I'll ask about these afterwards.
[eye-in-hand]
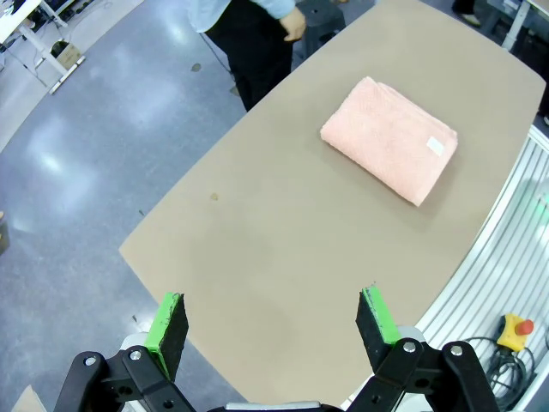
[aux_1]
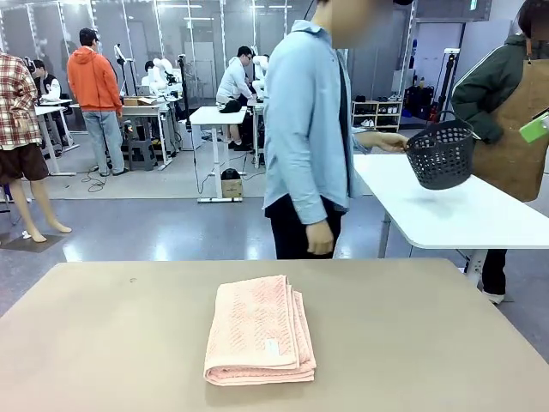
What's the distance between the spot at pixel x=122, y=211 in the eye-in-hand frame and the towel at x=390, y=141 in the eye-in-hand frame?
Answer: roughly 1.653 m
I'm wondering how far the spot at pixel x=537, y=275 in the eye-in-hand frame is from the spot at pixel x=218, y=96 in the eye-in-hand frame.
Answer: roughly 1.925 m
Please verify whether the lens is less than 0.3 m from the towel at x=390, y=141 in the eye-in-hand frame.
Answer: no
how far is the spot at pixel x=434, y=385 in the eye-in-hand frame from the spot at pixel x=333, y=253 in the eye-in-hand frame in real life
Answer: roughly 0.525 m
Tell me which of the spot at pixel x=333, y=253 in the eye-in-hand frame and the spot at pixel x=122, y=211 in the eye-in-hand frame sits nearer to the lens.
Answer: the spot at pixel x=333, y=253 in the eye-in-hand frame
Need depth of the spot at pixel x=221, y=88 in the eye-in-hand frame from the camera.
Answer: roughly 1.933 m
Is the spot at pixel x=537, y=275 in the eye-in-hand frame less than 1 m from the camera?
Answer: yes
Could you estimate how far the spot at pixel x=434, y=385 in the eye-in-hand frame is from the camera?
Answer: roughly 0.087 m
